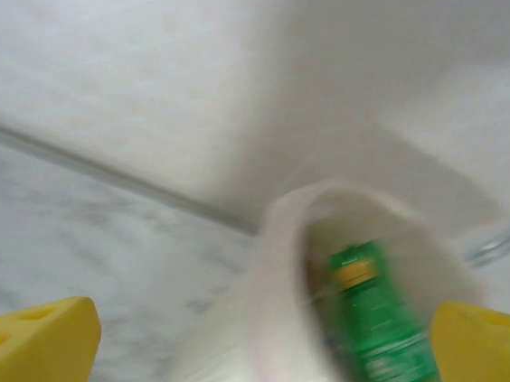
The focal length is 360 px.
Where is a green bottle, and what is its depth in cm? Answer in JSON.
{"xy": [383, 340], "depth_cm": 25.6}
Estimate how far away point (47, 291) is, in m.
0.422
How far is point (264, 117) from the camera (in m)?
0.513
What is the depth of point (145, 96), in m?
0.485
